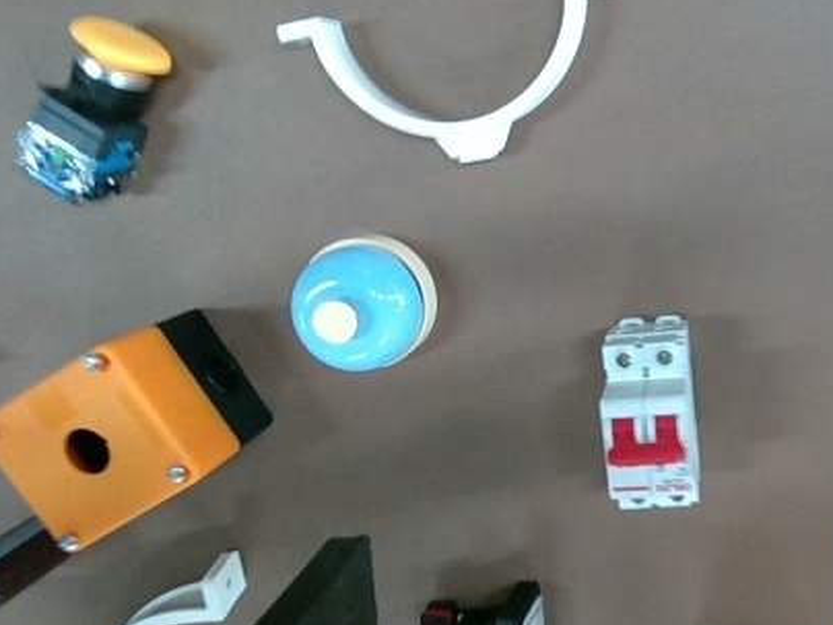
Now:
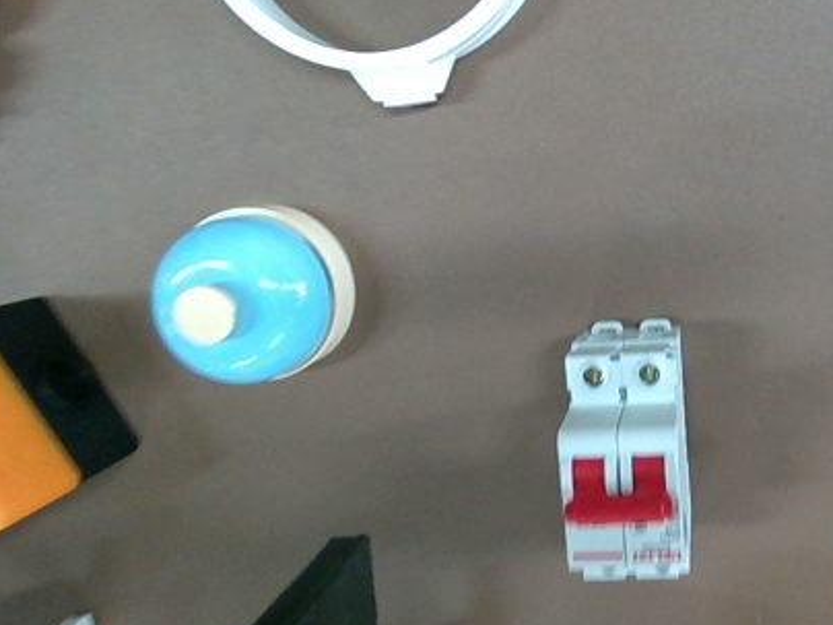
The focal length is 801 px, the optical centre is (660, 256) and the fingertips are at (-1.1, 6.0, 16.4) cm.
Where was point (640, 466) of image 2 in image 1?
[660, 423]
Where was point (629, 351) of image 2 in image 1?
[649, 340]
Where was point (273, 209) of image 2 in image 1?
[375, 238]
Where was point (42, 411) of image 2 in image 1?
[208, 396]
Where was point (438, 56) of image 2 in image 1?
[499, 124]
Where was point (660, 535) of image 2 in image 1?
[676, 473]
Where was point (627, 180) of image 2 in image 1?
[643, 210]
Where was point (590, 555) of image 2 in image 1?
[625, 489]
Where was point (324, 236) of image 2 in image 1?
[414, 258]
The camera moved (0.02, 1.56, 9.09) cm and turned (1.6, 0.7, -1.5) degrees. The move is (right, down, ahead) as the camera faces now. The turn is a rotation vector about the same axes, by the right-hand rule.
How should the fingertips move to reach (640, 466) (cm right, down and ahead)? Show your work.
In image 1: (660, 423)
Lens distortion: small
Without the rotation = (660, 423) rotated by (-1.6, -0.7, 1.5) degrees = (645, 446)
Parallax in y = 446 - 466 = -20 px
Pixels from centre = 446 - 256 = 190 px
Depth = (focal length × move down - pixels from centre × move ahead) / parallax = (801 × 1.56 - 190 × 9.09) / (-20) = (1249.56 - 1727.1) / (-20) = -477.54 / (-20) = 23.9 cm
Right of the camera = (x - centre x) × depth / focal length = (640 - 660) × 23.9 / 801 = -0.6 cm
Down from the camera = (y - centre y) × depth / focal length = (466 - 256) × 23.9 / 801 = 6.3 cm
From the fingertips = (right, down, depth) - fingertips = (-0.6, 6.3, 23.9) - (-1.1, 6.0, 16.4) = (0.5, 0.3, 7.5) cm
Between the fingers? no
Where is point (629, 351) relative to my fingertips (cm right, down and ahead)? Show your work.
In image 1: (649, 340)
Lens distortion: small
Without the rotation = (649, 340) rotated by (-1.6, -0.7, 1.5) degrees = (637, 362)
Parallax in y = 362 - 351 = 11 px
Pixels from centre = 362 - 256 = 106 px
Depth = (focal length × move down - pixels from centre × move ahead) / parallax = (801 × 1.56 - 106 × 9.09) / 11 = (1249.56 - 963.54) / 11 = 286.02 / 11 = 26.0 cm
Right of the camera = (x - centre x) × depth / focal length = (629 - 660) × 26.0 / 801 = -1.0 cm
Down from the camera = (y - centre y) × depth / focal length = (351 - 256) × 26.0 / 801 = 3.1 cm
From the fingertips = (right, down, depth) - fingertips = (-1.0, 3.1, 26.0) - (-1.1, 6.0, 16.4) = (0.1, -2.9, 9.6) cm
Between the fingers? no
